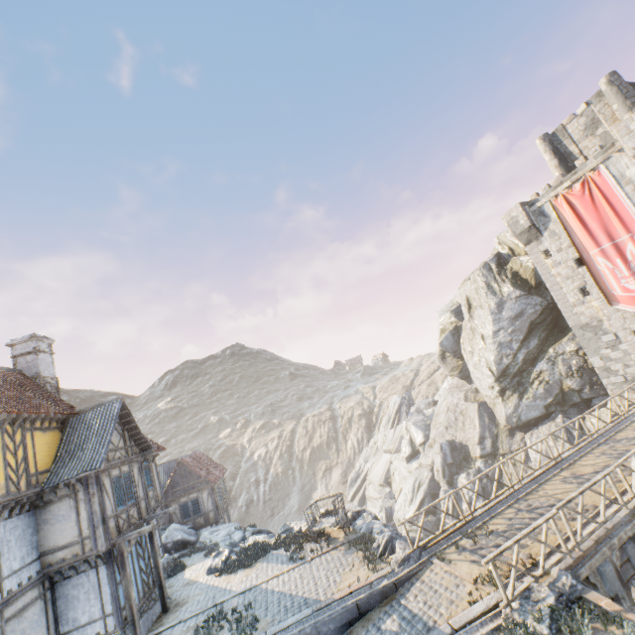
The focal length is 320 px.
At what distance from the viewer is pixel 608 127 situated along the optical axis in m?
21.9

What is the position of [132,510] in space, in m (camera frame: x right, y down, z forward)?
(-8.72, 9.09, 14.96)

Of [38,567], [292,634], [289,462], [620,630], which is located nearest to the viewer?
[620,630]

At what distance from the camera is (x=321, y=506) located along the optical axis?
4547 cm

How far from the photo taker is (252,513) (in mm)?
48125

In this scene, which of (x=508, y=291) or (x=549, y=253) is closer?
(x=549, y=253)

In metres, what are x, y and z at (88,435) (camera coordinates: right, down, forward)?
(-10.41, 5.35, 14.45)

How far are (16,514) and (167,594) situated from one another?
7.73 meters

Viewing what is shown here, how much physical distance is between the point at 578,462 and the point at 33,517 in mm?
23099

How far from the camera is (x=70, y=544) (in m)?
12.4

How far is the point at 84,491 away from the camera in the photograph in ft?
42.4

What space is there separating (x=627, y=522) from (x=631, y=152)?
18.3 m

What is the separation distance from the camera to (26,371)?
16.4m

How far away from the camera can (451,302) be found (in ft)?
129

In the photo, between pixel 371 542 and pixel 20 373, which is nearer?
pixel 371 542

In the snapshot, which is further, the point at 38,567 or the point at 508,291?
the point at 508,291

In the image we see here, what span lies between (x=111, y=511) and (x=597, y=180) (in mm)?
30789

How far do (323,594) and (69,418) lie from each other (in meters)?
13.7

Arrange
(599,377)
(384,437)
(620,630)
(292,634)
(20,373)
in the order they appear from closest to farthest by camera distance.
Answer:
(620,630)
(292,634)
(20,373)
(599,377)
(384,437)

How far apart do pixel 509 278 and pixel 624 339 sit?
30.3 ft

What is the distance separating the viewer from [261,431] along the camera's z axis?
74062 mm

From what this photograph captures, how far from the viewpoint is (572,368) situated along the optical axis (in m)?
23.7

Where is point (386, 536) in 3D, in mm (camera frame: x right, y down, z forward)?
(2905, 9216, 13375)
